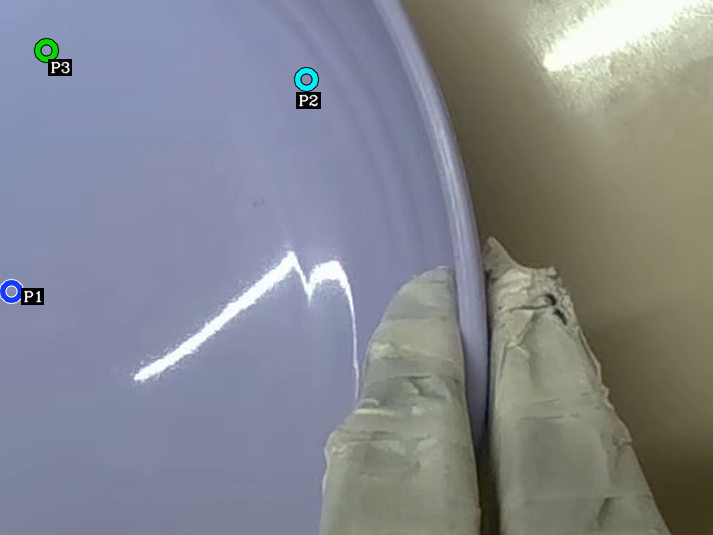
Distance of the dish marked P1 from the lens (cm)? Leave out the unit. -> 17.6
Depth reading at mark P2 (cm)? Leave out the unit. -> 14.5
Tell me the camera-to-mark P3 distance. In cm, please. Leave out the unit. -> 16.9
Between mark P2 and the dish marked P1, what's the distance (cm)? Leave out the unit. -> 7.6
